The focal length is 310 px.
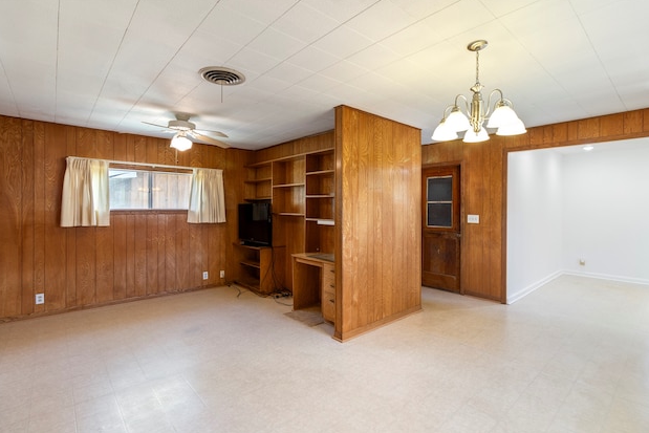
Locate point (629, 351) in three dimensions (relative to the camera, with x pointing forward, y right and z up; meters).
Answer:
(3.11, 3.05, -1.35)

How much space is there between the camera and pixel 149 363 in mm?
2909

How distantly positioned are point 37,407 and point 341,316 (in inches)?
99.8

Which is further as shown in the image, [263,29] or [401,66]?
[401,66]

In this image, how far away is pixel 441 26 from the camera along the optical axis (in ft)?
6.36

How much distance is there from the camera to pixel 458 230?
5299 millimetres

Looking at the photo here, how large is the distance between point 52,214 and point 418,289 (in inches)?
200

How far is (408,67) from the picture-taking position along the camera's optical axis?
251 cm

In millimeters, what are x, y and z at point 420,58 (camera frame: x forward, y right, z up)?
(2348, 724, 1188)

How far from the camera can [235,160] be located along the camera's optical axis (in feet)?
19.4

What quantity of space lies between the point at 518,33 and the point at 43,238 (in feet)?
18.4

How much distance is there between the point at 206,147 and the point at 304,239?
98.6 inches

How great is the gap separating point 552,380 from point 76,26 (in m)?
4.35

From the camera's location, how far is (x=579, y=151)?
631 cm

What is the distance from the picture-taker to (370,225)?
145 inches

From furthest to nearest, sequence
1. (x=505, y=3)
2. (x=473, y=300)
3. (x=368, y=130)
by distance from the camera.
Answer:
(x=473, y=300) → (x=368, y=130) → (x=505, y=3)

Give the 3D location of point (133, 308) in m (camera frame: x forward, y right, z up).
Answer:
(4.49, -2.74, -1.33)

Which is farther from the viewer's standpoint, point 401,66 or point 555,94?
point 555,94

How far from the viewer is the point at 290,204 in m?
5.40

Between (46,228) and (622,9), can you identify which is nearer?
(622,9)

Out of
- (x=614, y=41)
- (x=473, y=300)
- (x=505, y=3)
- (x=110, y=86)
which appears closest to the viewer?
(x=505, y=3)

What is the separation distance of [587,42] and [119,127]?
518cm

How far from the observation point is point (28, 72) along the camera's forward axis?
8.60ft
